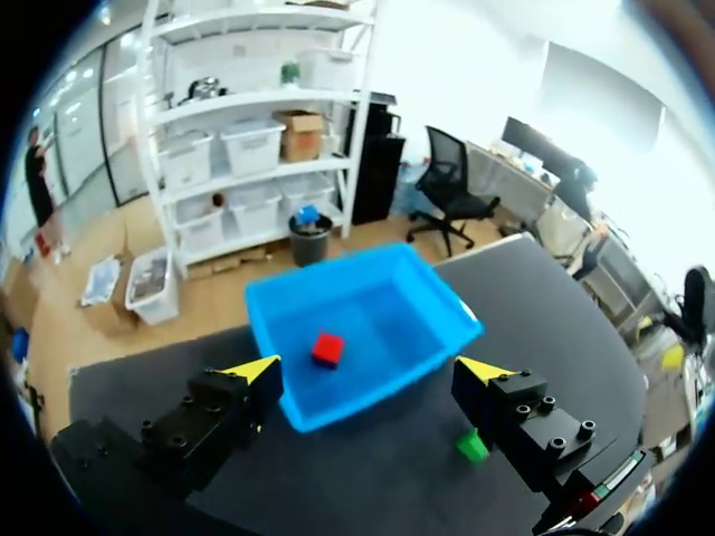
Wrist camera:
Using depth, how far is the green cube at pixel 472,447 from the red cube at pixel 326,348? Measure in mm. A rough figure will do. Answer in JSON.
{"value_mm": 198}

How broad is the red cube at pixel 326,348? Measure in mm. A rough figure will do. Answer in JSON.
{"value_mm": 33}

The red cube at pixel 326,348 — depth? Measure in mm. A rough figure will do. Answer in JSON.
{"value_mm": 244}

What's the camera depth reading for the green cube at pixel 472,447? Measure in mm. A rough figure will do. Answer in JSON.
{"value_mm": 184}

